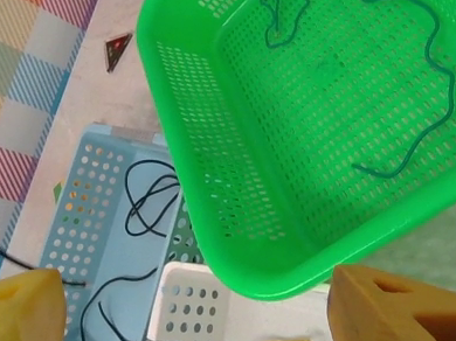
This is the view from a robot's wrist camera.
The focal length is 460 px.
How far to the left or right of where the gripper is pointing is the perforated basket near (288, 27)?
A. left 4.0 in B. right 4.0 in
B

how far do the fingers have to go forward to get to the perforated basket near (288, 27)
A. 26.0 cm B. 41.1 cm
B

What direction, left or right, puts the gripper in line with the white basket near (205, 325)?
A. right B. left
A

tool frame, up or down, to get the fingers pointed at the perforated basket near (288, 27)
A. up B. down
B

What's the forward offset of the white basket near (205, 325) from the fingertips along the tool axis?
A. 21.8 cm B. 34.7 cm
A

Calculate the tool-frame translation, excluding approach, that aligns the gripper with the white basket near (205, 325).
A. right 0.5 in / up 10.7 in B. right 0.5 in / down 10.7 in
B

